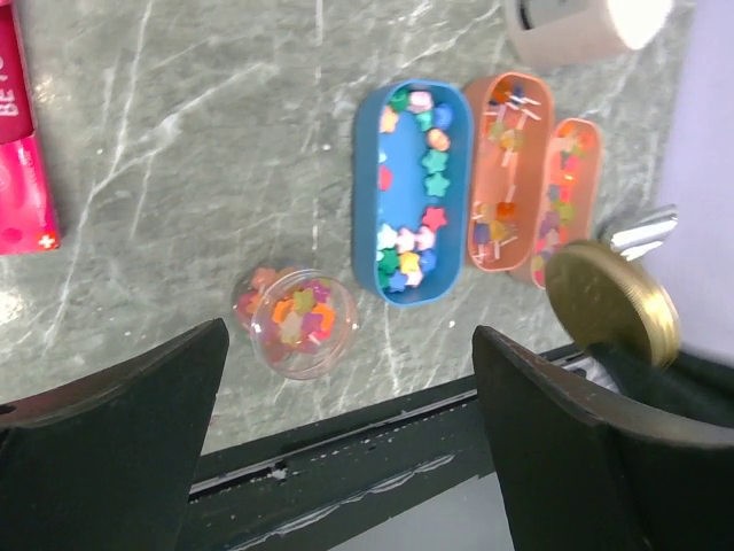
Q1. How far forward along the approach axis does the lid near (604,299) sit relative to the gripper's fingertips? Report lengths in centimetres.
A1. 6.4 centimetres

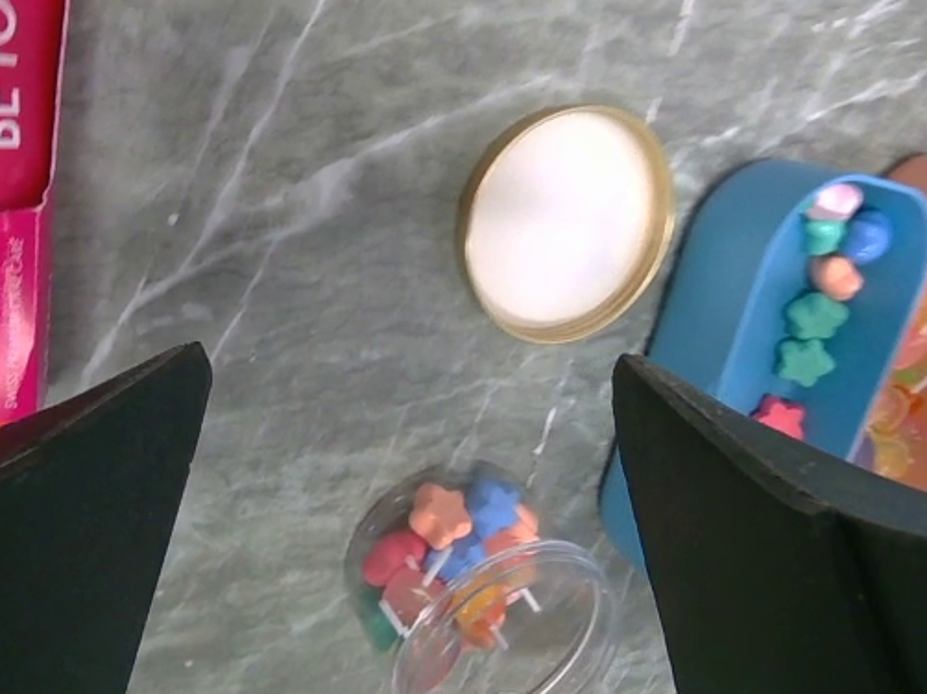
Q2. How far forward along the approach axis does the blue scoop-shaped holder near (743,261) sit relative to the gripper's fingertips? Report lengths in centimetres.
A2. 8.9 centimetres

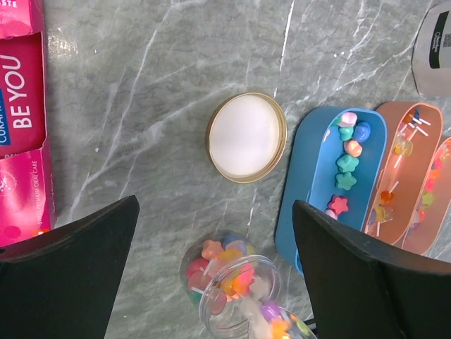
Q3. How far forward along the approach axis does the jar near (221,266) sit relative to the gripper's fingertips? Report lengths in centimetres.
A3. 1.0 centimetres

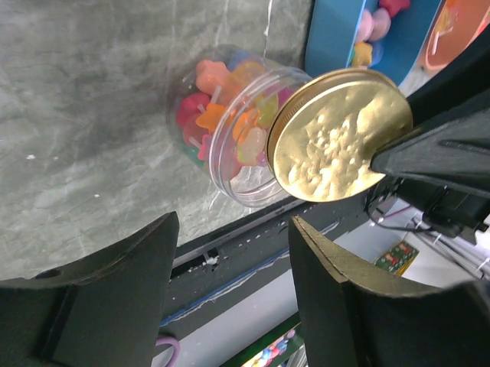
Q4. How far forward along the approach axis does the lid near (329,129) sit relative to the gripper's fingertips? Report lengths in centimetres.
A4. 4.0 centimetres

